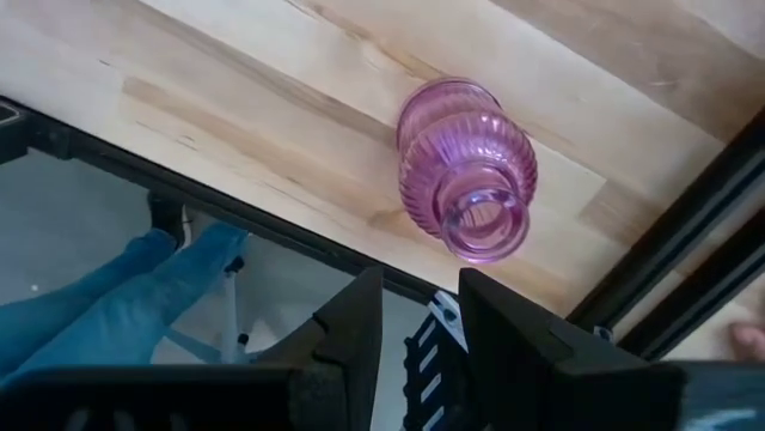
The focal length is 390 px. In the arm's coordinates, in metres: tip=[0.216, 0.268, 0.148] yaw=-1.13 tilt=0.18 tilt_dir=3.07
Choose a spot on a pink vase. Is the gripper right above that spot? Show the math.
Pink vase: pixel (466, 153)
Going straight down, the gripper lands at: (428, 197)
Offset right in the picture ~ 0.014 m
Offset up in the picture ~ 0.014 m
Picture right, in the arm's axes = (cos(yaw), sin(yaw)) = (cos(-1.13), sin(-1.13)) = (0.427, -0.904)
Picture up, in the arm's axes = (-sin(yaw), cos(yaw)) = (0.904, 0.427)
Move = offset right * picture right + offset up * picture up = 0.014 * (0.427, -0.904) + 0.014 * (0.904, 0.427) = (0.019, -0.007) m
New position = tip + move = (0.216, 0.268) + (0.019, -0.007) = (0.235, 0.261) m
Length of the move = sqrt(0.019**2 + (-0.007)**2) = 0.02025 m
Lined up (within 0.02 m)? 0.02025 >= 0.02, so no
